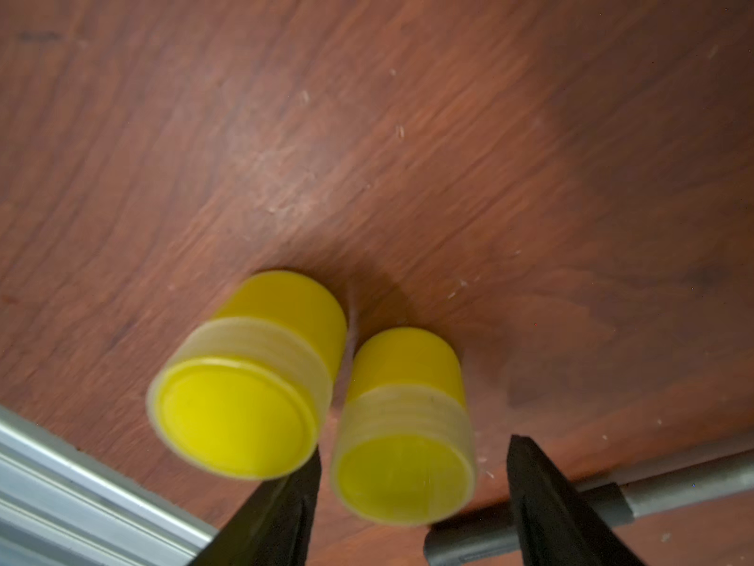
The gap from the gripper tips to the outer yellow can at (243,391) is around 5.6 cm.
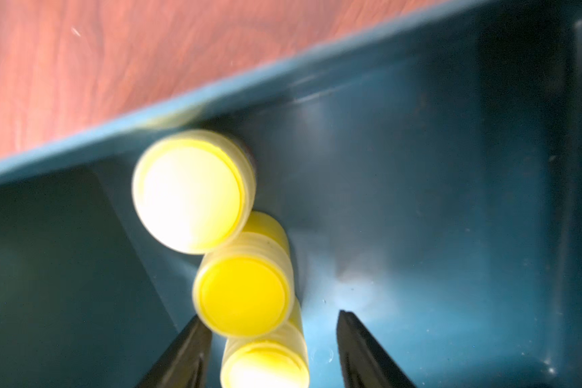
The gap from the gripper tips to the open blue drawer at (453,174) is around 9.9 cm.
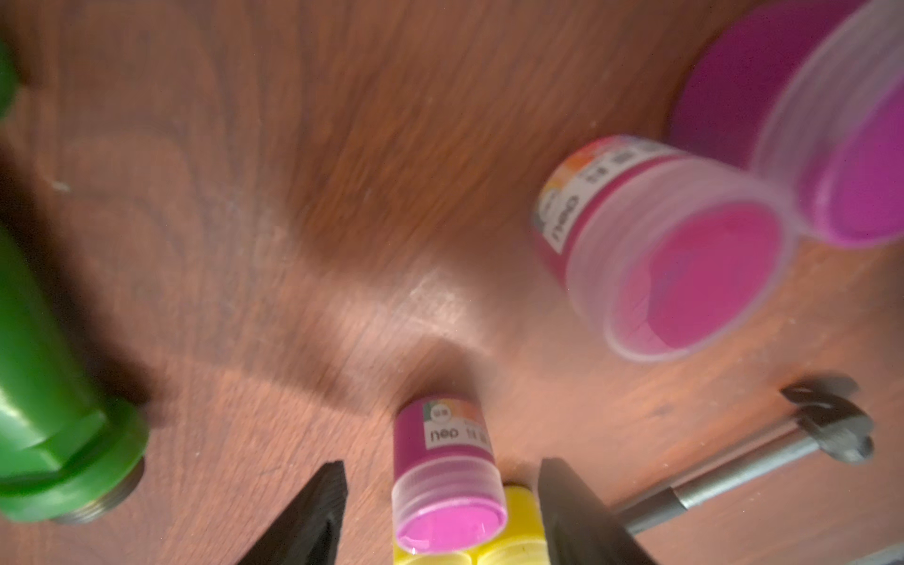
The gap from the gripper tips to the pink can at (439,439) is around 0.8 cm.
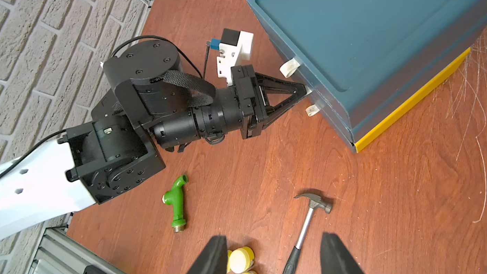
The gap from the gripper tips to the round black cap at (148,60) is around 21.2 cm.
